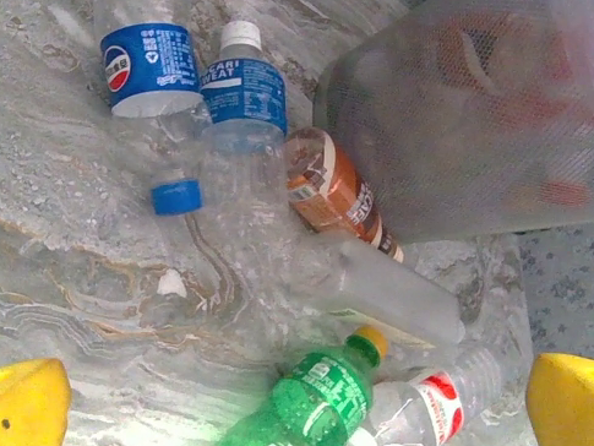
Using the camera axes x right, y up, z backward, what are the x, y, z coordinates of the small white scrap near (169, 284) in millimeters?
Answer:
(-78, -54, -316)
